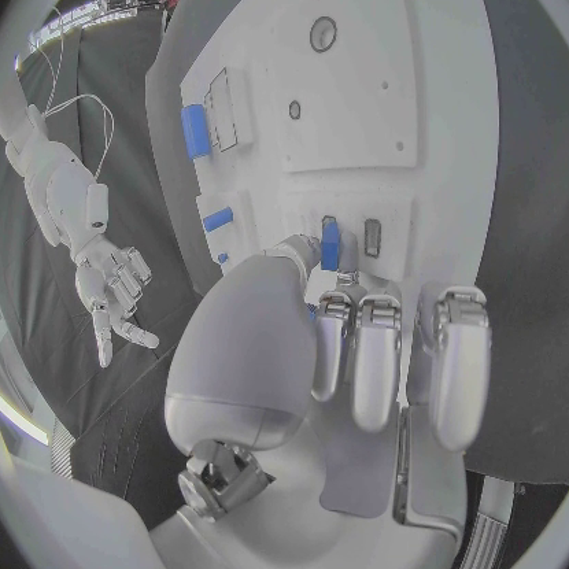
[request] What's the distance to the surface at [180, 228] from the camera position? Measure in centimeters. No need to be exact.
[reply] 50 centimeters
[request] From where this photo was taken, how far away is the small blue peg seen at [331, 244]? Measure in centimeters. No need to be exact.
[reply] 12 centimeters
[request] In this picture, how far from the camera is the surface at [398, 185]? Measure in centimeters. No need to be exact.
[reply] 9 centimeters
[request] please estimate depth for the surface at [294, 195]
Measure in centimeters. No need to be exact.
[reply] 15 centimeters
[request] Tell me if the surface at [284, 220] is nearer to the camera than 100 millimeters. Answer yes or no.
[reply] no
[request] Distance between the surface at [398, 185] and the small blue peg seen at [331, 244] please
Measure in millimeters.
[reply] 52 millimeters
